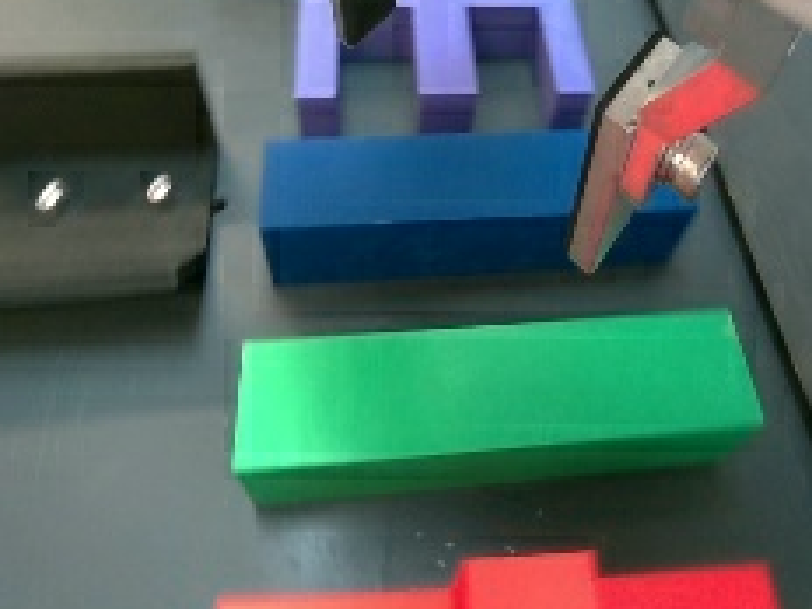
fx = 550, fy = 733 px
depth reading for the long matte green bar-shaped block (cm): 19.7
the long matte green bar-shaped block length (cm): 19.7
